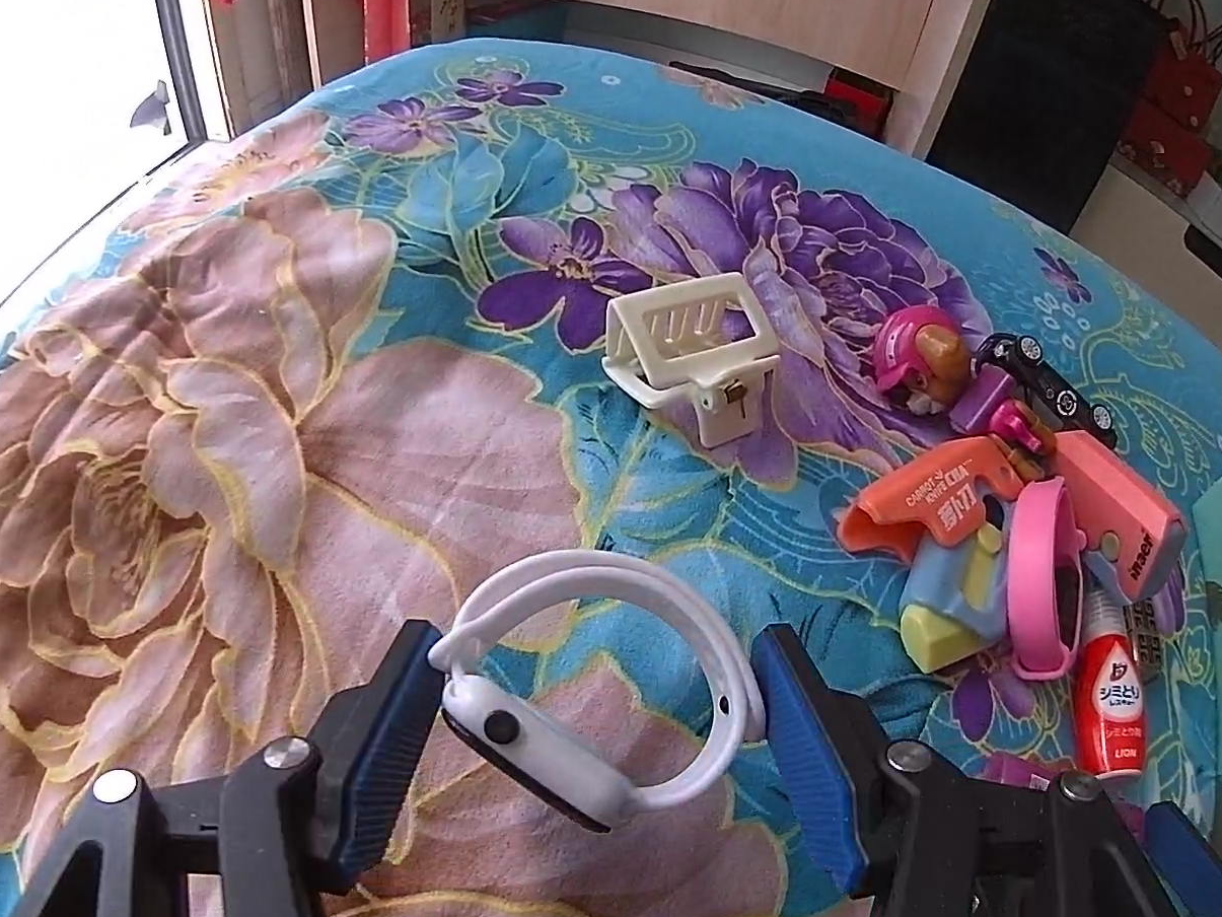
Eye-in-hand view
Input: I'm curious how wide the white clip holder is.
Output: 55 mm.
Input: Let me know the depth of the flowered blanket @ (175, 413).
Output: 171 mm.
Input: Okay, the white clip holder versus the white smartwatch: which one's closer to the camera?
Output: The white smartwatch.
